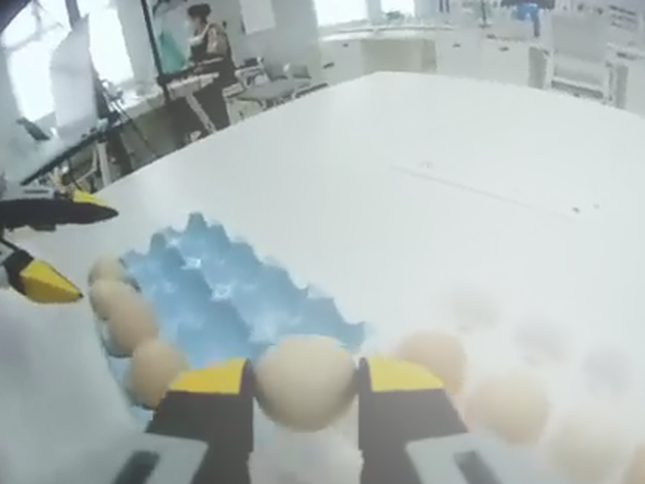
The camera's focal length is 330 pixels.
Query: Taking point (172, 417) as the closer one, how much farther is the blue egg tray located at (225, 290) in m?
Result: 0.161m
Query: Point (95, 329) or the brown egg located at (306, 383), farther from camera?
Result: Point (95, 329)
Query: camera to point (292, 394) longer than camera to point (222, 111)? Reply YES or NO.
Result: NO
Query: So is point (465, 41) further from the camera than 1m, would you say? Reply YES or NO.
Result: YES
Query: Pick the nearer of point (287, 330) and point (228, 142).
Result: Point (287, 330)
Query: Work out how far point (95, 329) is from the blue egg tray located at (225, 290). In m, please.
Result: 0.156m
